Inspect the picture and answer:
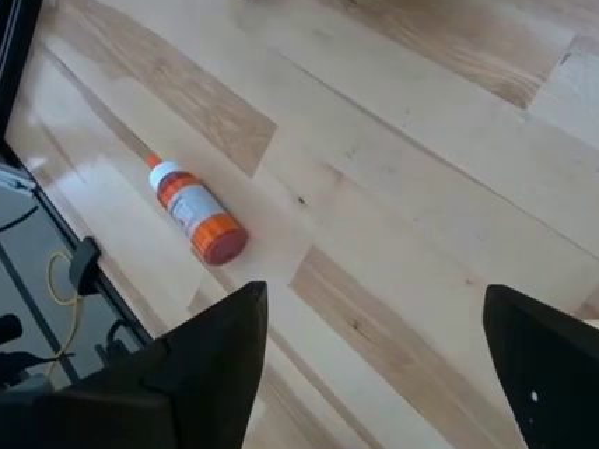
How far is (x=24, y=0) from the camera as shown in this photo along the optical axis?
1.815ft

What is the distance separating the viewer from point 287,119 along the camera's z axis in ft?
1.095

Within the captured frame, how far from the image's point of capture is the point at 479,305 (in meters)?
0.250

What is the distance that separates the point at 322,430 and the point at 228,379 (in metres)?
0.265

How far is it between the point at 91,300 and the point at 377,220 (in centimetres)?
34.7

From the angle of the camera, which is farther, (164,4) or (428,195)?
(164,4)

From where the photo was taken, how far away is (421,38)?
270mm

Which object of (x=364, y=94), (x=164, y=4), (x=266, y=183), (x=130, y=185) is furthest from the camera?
(x=130, y=185)

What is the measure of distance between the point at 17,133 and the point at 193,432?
64.9 cm

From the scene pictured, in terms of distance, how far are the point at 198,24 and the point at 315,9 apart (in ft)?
0.404

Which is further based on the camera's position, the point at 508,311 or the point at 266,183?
the point at 266,183

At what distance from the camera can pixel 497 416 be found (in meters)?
0.245

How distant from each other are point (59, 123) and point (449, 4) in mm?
454

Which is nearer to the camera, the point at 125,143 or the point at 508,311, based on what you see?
the point at 508,311

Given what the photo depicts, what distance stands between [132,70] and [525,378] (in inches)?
17.89

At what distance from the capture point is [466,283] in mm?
254

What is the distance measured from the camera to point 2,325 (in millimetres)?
1603

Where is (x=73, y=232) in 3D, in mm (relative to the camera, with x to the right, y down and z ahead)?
(-245, 9, 516)

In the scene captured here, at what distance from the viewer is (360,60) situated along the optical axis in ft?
0.972

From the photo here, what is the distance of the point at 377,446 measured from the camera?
0.290m

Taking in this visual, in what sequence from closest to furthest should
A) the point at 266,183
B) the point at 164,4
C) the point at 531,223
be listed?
the point at 531,223, the point at 266,183, the point at 164,4

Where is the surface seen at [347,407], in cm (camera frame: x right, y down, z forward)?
(3.3, 12.3, 30.4)

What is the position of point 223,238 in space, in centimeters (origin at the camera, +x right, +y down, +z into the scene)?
(-5.5, 1.0, 33.7)
